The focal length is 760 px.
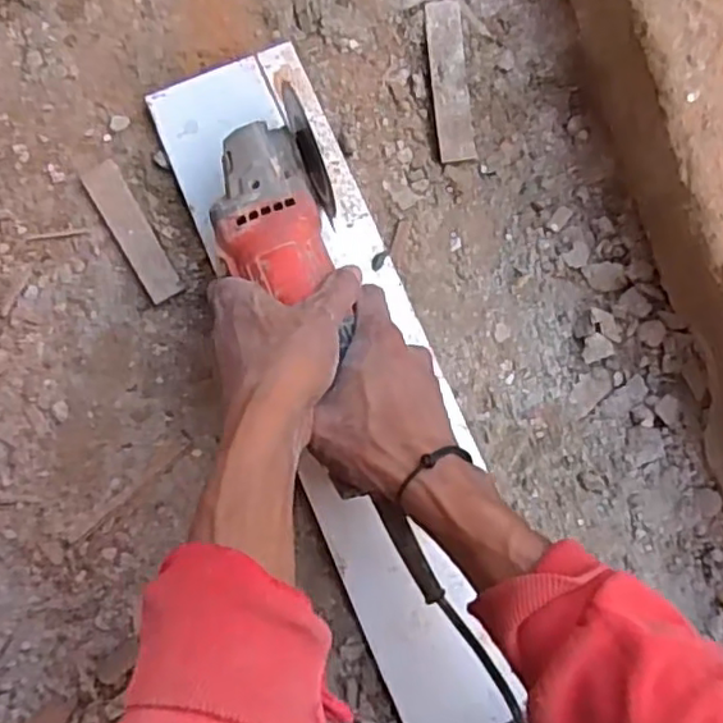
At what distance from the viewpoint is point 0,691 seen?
1.728 ft

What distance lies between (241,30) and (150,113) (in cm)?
10.2

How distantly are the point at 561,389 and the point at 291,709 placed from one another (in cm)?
30.4

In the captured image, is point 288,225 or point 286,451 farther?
point 288,225

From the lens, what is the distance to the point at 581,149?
54.4 centimetres

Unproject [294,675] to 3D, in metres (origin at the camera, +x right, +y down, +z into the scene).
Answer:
(-0.026, 0.125, 0.315)

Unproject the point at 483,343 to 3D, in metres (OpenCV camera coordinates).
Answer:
(0.088, -0.013, 0.544)

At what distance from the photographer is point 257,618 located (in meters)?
0.319

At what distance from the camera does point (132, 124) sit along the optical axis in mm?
573

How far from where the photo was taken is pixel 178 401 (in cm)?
55.2

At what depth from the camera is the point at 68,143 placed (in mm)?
576

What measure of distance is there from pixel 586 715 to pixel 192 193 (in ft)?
1.358

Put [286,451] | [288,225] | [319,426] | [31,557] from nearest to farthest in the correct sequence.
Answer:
1. [286,451]
2. [319,426]
3. [288,225]
4. [31,557]

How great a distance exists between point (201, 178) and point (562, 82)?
0.280 meters

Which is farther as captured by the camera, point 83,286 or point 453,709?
point 83,286

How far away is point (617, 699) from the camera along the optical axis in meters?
0.326

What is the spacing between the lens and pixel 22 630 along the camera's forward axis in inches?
21.04

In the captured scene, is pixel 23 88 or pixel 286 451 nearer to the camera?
pixel 286 451

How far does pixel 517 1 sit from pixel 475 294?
23.2cm

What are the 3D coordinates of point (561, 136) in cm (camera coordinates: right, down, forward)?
(15.1, -17.1, 55.3)

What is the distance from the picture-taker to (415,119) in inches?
22.38

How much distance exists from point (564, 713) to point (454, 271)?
0.307 metres

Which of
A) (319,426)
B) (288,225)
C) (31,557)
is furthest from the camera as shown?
(31,557)
